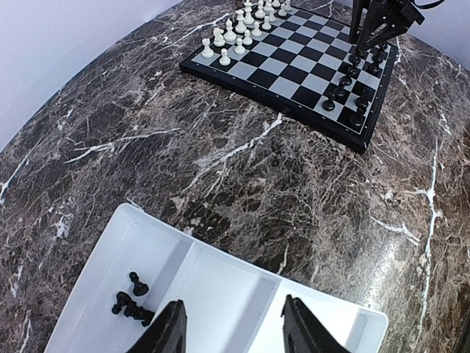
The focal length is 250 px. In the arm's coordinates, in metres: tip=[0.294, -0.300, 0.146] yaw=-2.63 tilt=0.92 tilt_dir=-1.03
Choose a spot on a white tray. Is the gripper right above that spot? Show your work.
White tray: at (233, 299)
Going straight down, the gripper lands at: (240, 307)
Gap right in the image: about -0.006 m
Gap up in the image: about 0.007 m
Image right, in the arm's axes = (cos(yaw), sin(yaw)) = (cos(-2.63), sin(-2.63)) = (-0.872, -0.490)
Image up, in the arm's axes = (-sin(yaw), cos(yaw)) = (0.490, -0.872)
Move = gap right * image right + gap up * image up = -0.006 * (-0.872, -0.490) + 0.007 * (0.490, -0.872) = (0.009, -0.003) m
New position = tip + move = (0.294, -0.300) + (0.009, -0.003) = (0.303, -0.303) m
Length of the move = sqrt(0.009^2 + (-0.003)^2) = 0.009 m
Lined up (within 0.02 m)? 0.009 < 0.02, so yes
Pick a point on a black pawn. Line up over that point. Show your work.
Black pawn: at (141, 288)
Going straight down, the gripper lands at: (240, 307)
Gap right in the image: about -0.091 m
Gap up in the image: about 0.014 m
Image right, in the arm's axes = (cos(yaw), sin(yaw)) = (cos(-2.63), sin(-2.63)) = (-0.872, -0.490)
Image up, in the arm's axes = (-sin(yaw), cos(yaw)) = (0.490, -0.872)
Move = gap right * image right + gap up * image up = -0.091 * (-0.872, -0.490) + 0.014 * (0.490, -0.872) = (0.086, 0.032) m
New position = tip + move = (0.294, -0.300) + (0.086, 0.032) = (0.380, -0.268) m
Length of the move = sqrt(0.086^2 + 0.032^2) = 0.092 m
Already lined up (within 0.02 m)? 0.092 >= 0.02, so no
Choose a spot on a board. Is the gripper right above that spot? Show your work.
Board: at (292, 65)
Going straight down, the gripper lands at: (240, 307)
Gap right in the image: about 0.086 m
Gap up in the image: about 0.296 m
Image right, in the arm's axes = (cos(yaw), sin(yaw)) = (cos(-2.63), sin(-2.63)) = (-0.872, -0.490)
Image up, in the arm's axes = (-sin(yaw), cos(yaw)) = (0.490, -0.872)
Move = gap right * image right + gap up * image up = 0.086 * (-0.872, -0.490) + 0.296 * (0.490, -0.872) = (0.070, -0.300) m
New position = tip + move = (0.294, -0.300) + (0.070, -0.300) = (0.364, -0.600) m
Length of the move = sqrt(0.070^2 + (-0.300)^2) = 0.308 m
Lined up (within 0.02 m)? 0.308 >= 0.02, so no
